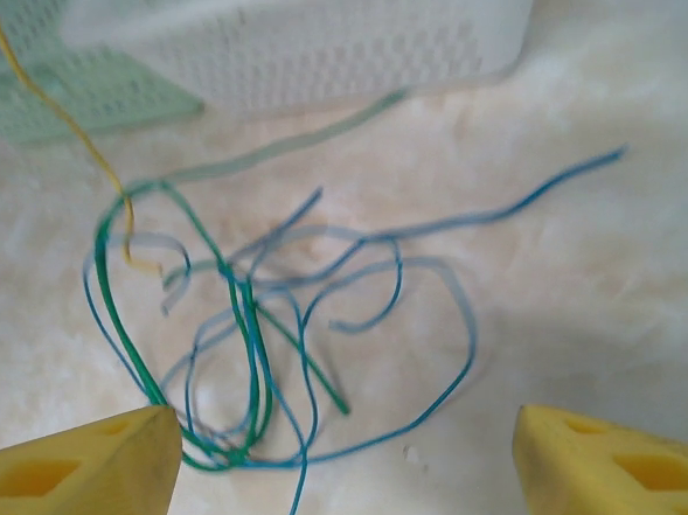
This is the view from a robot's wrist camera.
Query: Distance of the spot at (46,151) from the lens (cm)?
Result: Approximately 41.6cm
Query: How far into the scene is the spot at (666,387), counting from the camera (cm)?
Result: Approximately 15.6cm
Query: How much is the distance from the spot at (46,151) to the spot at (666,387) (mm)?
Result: Approximately 484mm
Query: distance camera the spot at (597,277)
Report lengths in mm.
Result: Approximately 182mm
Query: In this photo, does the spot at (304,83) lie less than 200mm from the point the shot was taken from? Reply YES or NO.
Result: NO
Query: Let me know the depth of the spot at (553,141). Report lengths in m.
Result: Approximately 0.217m
